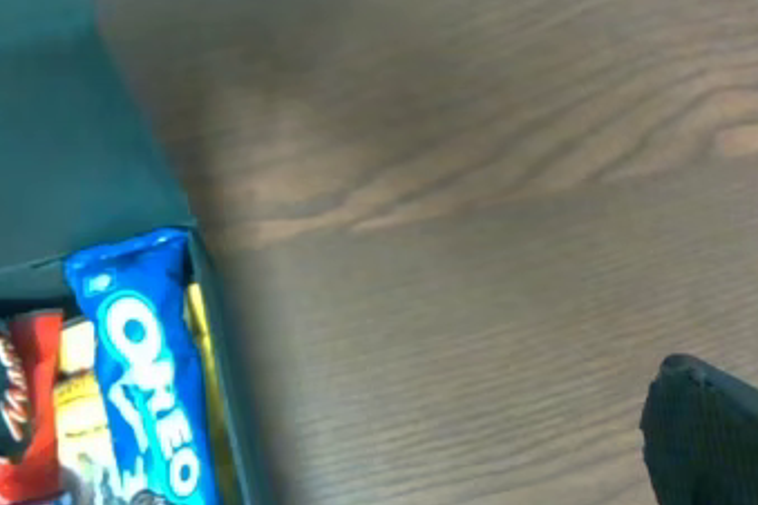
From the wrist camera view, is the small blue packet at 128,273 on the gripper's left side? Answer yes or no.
Yes
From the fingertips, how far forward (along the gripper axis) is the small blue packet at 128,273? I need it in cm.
20.9 centimetres
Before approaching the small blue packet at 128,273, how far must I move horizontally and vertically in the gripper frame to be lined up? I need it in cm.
Left by 7.5 centimetres; down by 12.1 centimetres
